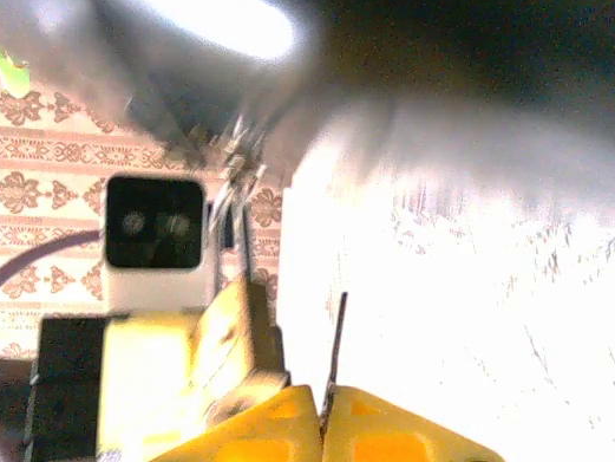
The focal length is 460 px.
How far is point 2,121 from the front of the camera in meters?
0.745

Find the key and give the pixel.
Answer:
[335,336]

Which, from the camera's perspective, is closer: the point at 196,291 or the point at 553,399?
the point at 553,399

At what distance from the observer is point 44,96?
2.468ft

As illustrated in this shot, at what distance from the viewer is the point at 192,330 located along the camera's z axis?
118 millimetres

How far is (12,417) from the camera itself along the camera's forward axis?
21.2 cm

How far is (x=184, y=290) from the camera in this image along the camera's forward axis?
205 mm

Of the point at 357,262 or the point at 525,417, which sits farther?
the point at 357,262

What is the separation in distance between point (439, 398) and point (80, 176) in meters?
0.737

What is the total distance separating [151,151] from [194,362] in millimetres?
732

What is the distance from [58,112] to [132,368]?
0.765 m

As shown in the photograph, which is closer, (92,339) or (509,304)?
(509,304)

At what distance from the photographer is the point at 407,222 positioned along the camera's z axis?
24.4cm

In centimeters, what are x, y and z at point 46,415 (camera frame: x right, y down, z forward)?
(-9.5, 6.7, 16.7)

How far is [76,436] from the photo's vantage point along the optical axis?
16.8cm

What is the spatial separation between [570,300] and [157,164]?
29.61 inches

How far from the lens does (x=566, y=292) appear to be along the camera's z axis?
0.129 m

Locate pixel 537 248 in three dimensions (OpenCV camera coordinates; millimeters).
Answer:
(72, 6, 142)
